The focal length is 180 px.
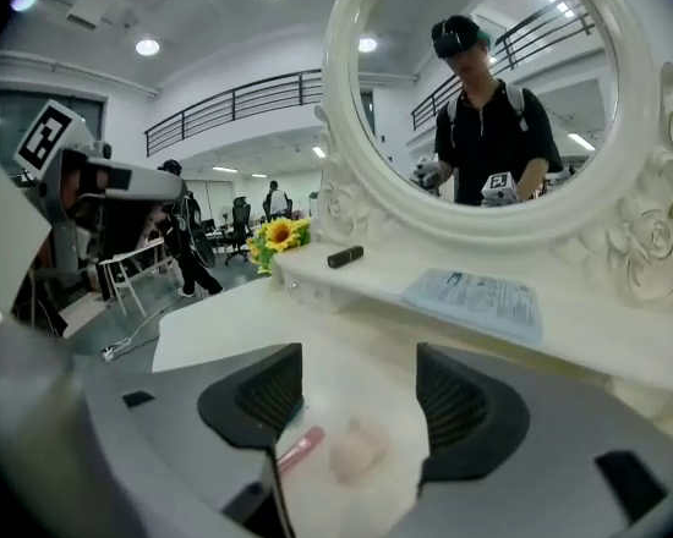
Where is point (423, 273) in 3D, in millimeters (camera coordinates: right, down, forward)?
(126, 7, 249)

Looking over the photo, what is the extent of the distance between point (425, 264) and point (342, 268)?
13.5 cm

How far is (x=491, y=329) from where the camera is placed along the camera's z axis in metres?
0.132

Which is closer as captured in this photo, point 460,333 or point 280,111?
point 460,333

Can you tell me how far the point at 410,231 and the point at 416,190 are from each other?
68mm

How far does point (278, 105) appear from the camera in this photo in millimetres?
2818

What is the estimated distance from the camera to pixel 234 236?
3.164 meters

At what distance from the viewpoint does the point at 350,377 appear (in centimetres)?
21.6

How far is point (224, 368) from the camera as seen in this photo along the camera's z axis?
63 millimetres

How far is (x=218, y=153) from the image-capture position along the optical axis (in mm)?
3450

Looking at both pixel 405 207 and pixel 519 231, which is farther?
pixel 405 207

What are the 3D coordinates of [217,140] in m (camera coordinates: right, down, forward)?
(-2.597, -2.657, 3.098)

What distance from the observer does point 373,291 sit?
23.1 cm

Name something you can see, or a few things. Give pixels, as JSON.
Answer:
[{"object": "pale pink puff", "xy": [356, 449]}, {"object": "tube", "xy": [299, 446]}]

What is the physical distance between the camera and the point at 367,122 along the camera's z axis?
29.9 cm

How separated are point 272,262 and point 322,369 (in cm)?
27.9

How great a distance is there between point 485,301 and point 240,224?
11.637ft
